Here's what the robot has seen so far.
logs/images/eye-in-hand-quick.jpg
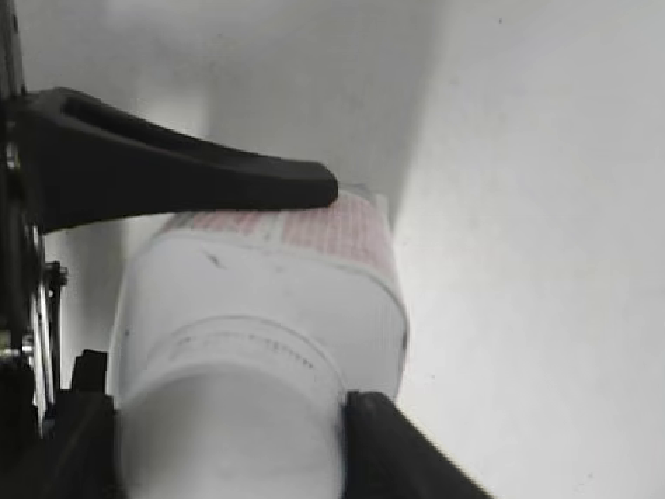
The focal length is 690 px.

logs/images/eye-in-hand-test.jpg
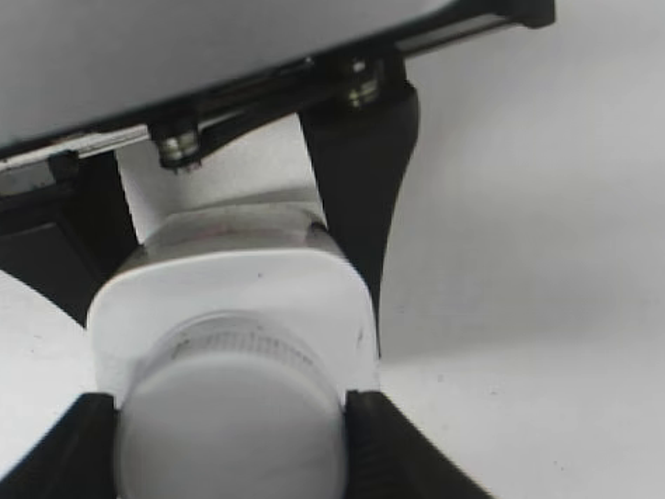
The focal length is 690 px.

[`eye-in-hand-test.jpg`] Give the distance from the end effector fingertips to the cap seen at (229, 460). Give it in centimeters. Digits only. 1.4
